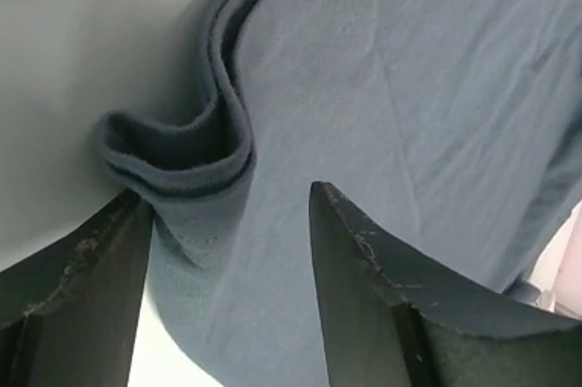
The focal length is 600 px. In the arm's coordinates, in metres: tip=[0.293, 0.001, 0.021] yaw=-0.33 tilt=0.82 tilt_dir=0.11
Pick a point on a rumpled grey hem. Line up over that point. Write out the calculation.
Rumpled grey hem: pixel (180, 155)
Going straight down, the gripper lands at: (217, 187)
Offset right in the picture ≈ -0.007 m
Offset up in the picture ≈ 0.010 m
Picture right, in the arm's axes = (cos(yaw), sin(yaw)) = (cos(-0.33), sin(-0.33)) = (0.946, -0.324)
Picture up, in the arm's axes = (-sin(yaw), cos(yaw)) = (0.324, 0.946)
Move = offset right × picture right + offset up × picture up = -0.007 × (0.946, -0.324) + 0.010 × (0.324, 0.946) = (-0.003, 0.012) m
New position = tip + move = (0.293, 0.001) + (-0.003, 0.012) = (0.290, 0.013) m
Length of the move = √((-0.003)² + 0.012²) = 0.012 m
Already lined up (within 0.02 m)? 0.012 < 0.02, so yes
